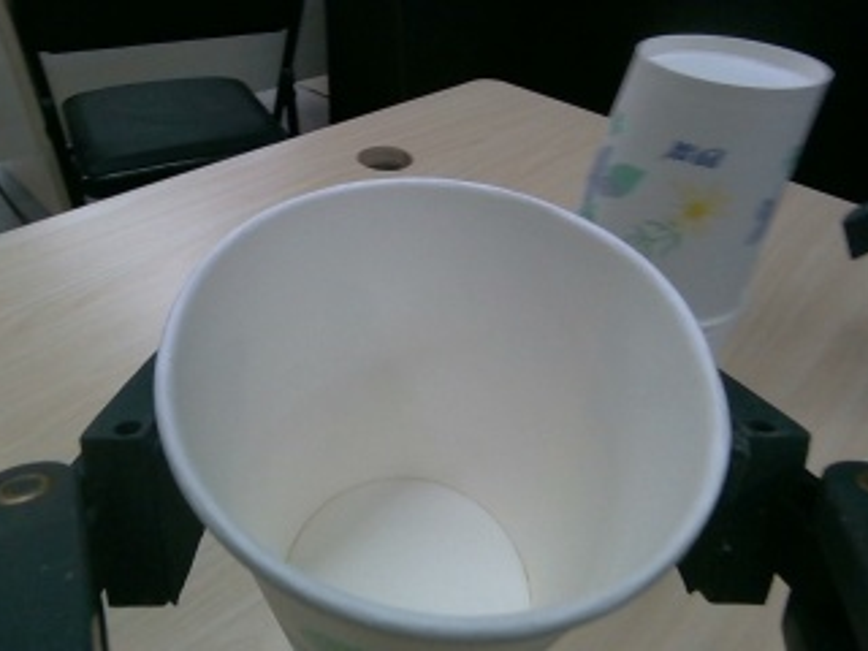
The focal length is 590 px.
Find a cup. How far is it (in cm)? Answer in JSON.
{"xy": [440, 402], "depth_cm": 11.1}
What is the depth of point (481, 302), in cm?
9.4
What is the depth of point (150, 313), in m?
0.35
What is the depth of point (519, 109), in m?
0.62
